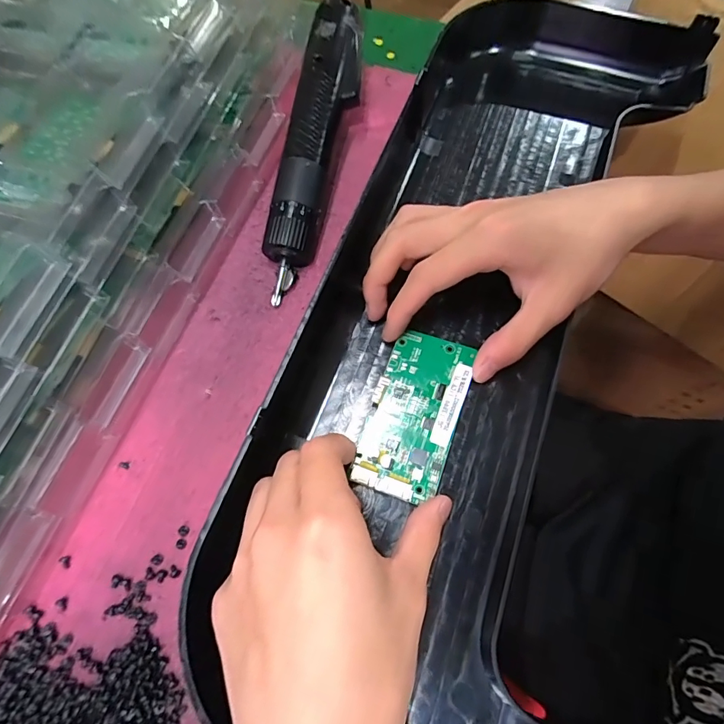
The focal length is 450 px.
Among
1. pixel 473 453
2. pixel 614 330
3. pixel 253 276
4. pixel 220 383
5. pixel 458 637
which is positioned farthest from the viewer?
pixel 614 330

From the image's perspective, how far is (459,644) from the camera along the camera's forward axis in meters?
0.216

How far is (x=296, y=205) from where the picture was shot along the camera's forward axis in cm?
28.9

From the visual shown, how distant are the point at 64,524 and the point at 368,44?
43.9 centimetres

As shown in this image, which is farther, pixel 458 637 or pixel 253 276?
pixel 253 276

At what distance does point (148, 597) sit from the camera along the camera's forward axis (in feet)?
0.755

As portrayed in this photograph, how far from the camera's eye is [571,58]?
0.352 m

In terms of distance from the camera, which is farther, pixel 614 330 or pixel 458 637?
pixel 614 330

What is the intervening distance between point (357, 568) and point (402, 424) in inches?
3.85

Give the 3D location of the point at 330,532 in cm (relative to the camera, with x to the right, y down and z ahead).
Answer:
(-1.2, 6.3, 16.6)

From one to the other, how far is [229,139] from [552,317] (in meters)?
0.259

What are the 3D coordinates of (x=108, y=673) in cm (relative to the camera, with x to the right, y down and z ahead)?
(-12.2, 15.0, 21.5)

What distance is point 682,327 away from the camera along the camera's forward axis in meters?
0.485

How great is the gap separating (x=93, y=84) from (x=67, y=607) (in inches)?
12.17

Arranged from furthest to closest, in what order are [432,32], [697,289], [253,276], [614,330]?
[614,330]
[697,289]
[432,32]
[253,276]

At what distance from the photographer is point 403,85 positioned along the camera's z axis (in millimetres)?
370

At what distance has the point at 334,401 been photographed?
26.2 centimetres

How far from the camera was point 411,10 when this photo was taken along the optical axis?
928 millimetres

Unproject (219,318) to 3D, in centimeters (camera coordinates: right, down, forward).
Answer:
(-9.2, -2.8, 29.4)

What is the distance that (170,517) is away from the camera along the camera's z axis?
0.246m

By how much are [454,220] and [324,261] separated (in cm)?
9.7

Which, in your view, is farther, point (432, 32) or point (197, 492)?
point (432, 32)

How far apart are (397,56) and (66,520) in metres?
0.432
